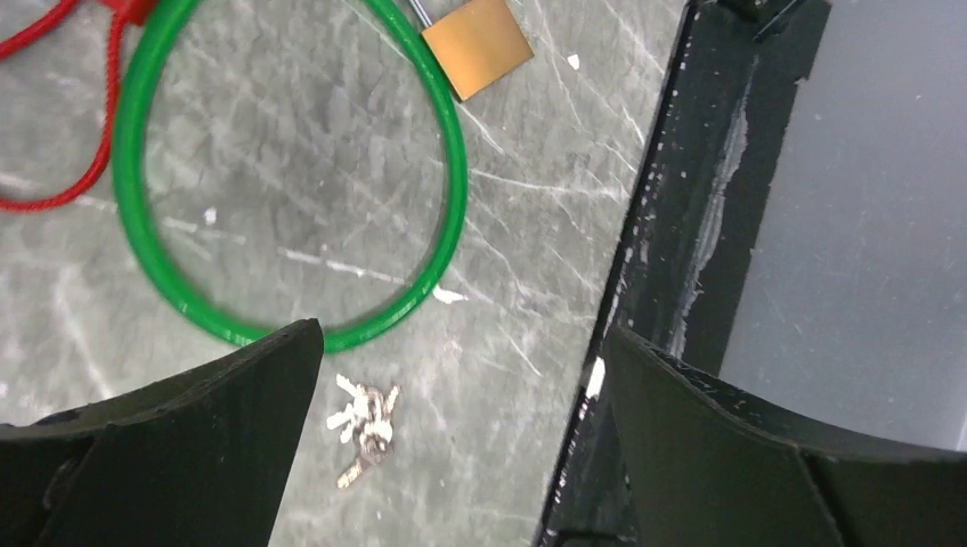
- measured depth of the brass padlock seen at (x=478, y=45): 29.0 centimeters
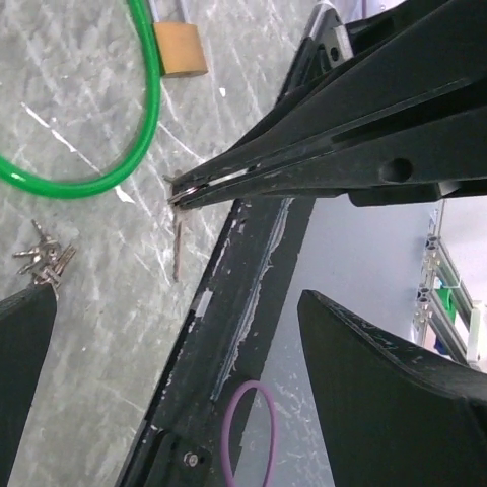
- measured depth of the padlock seen at (x=178, y=40): 40.0 centimeters
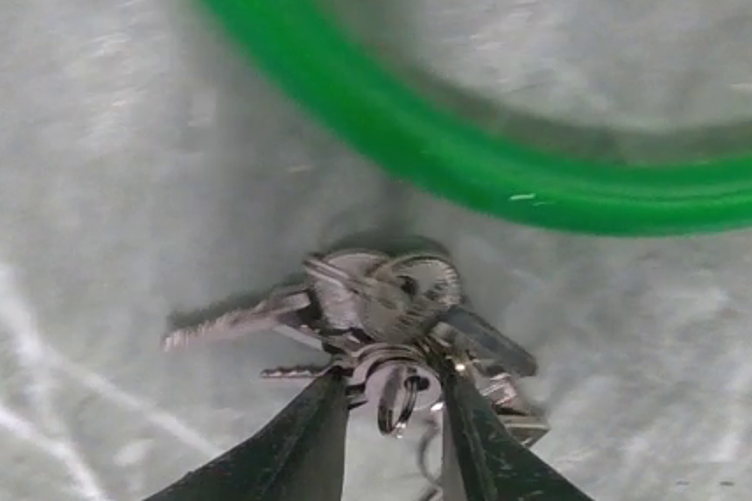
- measured depth of the small key seen at (x=289, y=299): 13.8 centimeters
